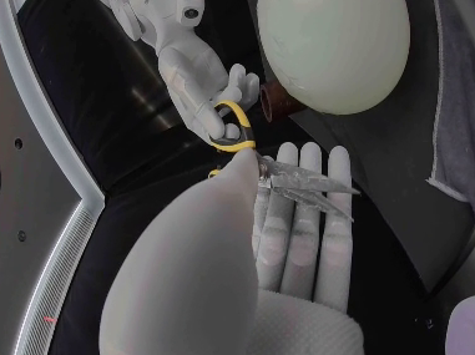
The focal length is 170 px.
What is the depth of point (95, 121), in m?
1.173
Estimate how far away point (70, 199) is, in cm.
118.9
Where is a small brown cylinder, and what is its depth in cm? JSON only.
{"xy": [276, 102], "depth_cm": 35.5}
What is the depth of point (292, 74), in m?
0.128
